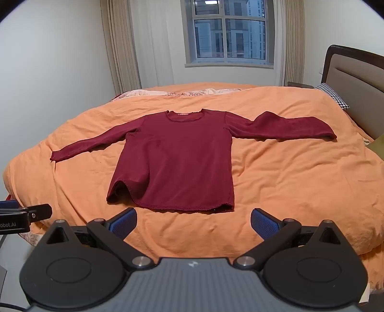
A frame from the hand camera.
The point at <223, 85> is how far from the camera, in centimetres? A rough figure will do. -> about 147 centimetres
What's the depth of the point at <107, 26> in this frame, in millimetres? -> about 2039 millimetres
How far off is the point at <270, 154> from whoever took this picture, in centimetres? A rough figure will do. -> about 51 centimetres
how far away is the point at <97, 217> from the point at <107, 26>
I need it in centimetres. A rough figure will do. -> about 326 centimetres
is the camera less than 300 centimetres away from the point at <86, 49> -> yes
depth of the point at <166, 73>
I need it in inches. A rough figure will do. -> about 102 inches
